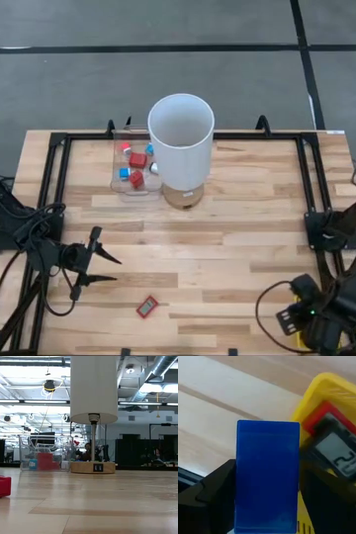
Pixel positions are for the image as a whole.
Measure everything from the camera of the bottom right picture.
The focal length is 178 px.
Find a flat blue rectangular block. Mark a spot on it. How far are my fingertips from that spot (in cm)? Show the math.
Where the fingertips would meet: pixel (268, 467), depth ≈ 10.9 cm
Flat blue rectangular block: pixel (267, 473), depth ≈ 9.2 cm
Ahead = object depth − fingertip depth = 9.2 − 10.9 = -1.7 cm
Right of the fingertips ≈ -0.2 cm
Down from the fingertips ≈ 0.1 cm
Total distance = √(ahead² + right² + down²) = √((-1.7)² + (-0.2)² + 0.1²) = 1.7 cm
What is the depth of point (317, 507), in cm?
8.1
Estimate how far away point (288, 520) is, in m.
0.092
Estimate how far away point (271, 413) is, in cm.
19.3
